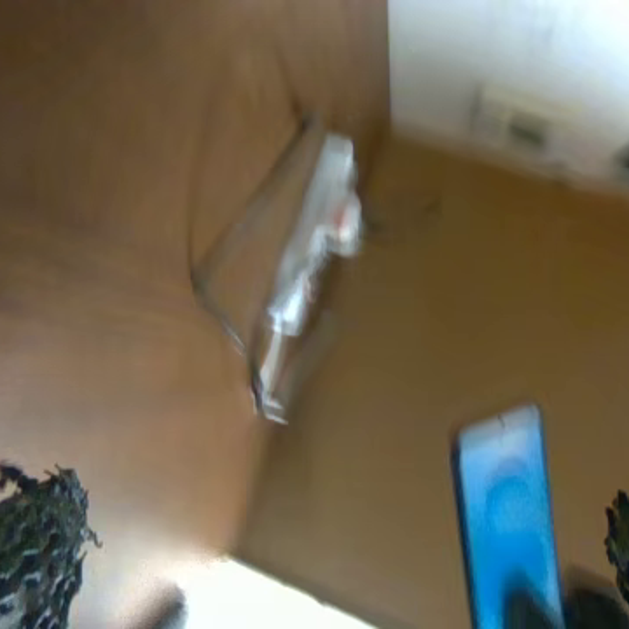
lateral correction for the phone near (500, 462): right
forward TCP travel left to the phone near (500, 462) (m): 0.20
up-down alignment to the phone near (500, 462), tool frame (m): 0.16 down
